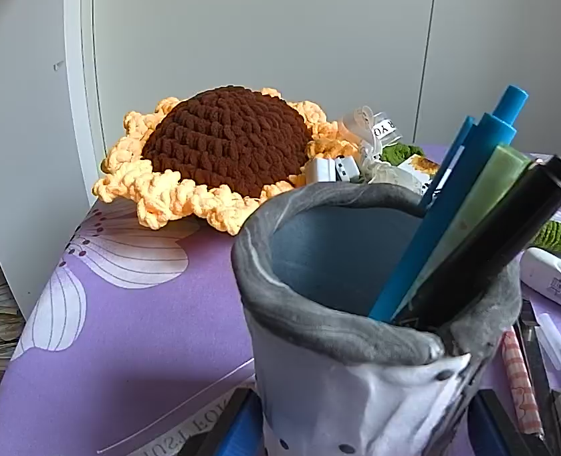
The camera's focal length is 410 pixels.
How far is the point at [293, 442] from me, looking through this camera?
Options: 9.8 centimetres | 21.0 centimetres
Answer: 9.8 centimetres
How far is the point at [282, 223] from me, looking through this camera?
Options: 6.6 centimetres | 26.9 centimetres | 16.8 centimetres | 10.5 centimetres
Answer: 10.5 centimetres
How far is the point at [158, 286] from me, looking through this camera?
Options: 24.3 centimetres | 6.7 centimetres | 15.8 centimetres | 10.3 centimetres
Answer: 24.3 centimetres
How far is the point at [243, 418] from me, looking through this camera?
Options: 9.9 centimetres | 76.1 centimetres | 38.6 centimetres | 19.6 centimetres
Answer: 9.9 centimetres
How far is the point at [424, 373] from me, looking through this camera?
Options: 1.7 centimetres | 3.4 centimetres | 14.2 centimetres | 7.0 centimetres
Answer: 7.0 centimetres
